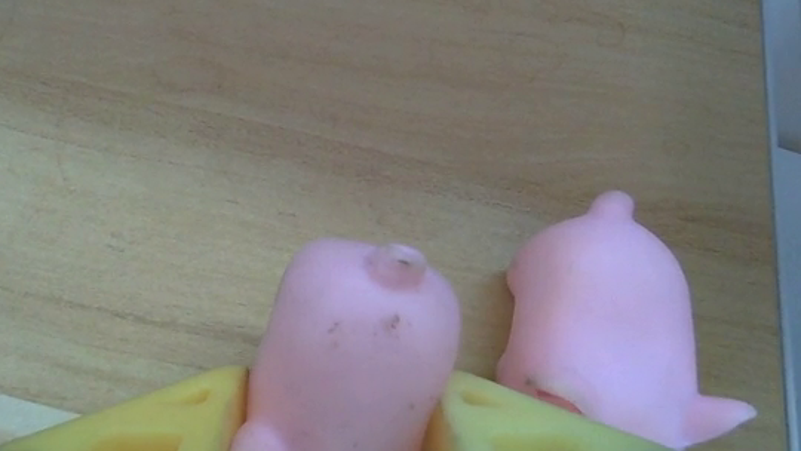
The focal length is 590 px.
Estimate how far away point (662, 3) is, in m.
0.145
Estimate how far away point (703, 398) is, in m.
0.092
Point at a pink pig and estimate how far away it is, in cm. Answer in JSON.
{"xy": [356, 356], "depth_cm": 7.5}
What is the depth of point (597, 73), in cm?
13.7
